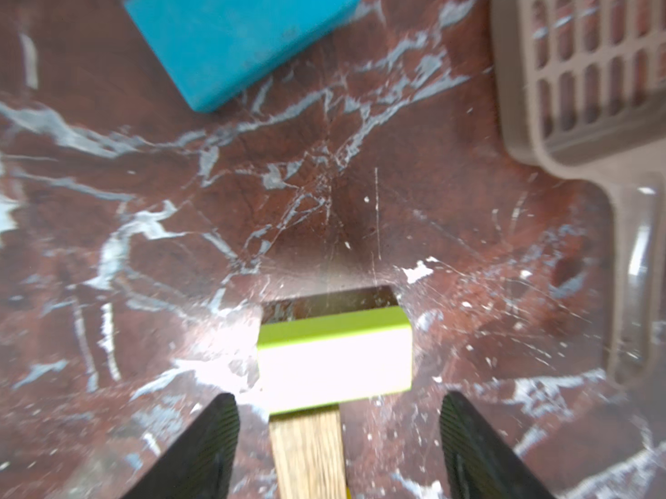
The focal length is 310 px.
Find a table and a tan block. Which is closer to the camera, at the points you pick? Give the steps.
Table: at (142, 177), depth ~ 10.7 cm
Tan block: at (306, 455), depth ~ 13.0 cm
Compare the depths: 10.7 < 13.0
Closer to the camera: table
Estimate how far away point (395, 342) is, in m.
0.121
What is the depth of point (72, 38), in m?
0.094
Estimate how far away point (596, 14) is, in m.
0.114
